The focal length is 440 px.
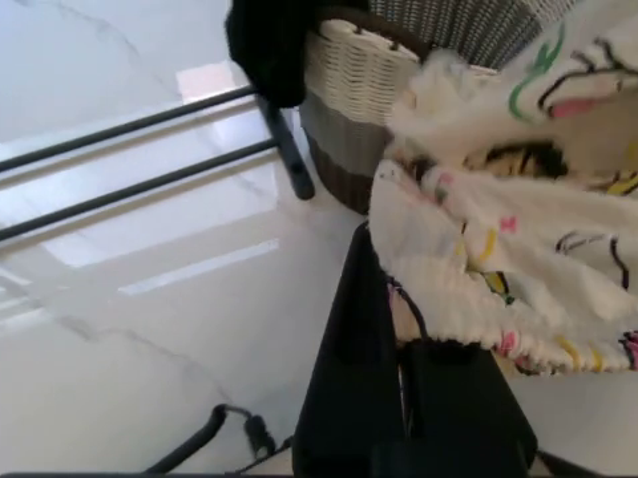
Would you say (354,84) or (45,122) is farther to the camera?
(45,122)

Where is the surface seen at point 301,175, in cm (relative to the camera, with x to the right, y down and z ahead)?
(-3.4, -12.5, 87.0)

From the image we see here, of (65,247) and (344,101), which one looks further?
(65,247)

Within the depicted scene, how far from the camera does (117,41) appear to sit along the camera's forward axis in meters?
1.00

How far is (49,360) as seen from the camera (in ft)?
2.46

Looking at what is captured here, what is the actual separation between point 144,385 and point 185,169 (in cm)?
40.6

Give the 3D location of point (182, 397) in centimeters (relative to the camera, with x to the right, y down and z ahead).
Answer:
(-22.4, 26.4, 73.3)

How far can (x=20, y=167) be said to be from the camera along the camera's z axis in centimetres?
88.1

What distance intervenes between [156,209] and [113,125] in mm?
221

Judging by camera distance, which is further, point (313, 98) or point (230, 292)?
point (230, 292)

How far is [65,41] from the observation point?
99.8 cm

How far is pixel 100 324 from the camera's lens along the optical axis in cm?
77.5

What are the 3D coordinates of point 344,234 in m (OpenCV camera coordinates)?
(0.052, -0.008, 0.850)

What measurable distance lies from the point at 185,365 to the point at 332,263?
31.3 centimetres

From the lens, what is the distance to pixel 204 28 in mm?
1027

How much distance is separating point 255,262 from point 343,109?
0.37 meters

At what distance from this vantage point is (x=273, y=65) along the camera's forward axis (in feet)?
1.58

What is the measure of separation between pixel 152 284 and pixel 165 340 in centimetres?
10.6

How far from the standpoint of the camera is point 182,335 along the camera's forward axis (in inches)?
30.37

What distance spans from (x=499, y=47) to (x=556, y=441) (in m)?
0.69

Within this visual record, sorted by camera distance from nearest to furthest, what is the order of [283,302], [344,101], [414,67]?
[414,67], [344,101], [283,302]

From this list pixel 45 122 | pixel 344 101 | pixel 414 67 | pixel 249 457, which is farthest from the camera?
pixel 45 122

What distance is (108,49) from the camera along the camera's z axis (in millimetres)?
995
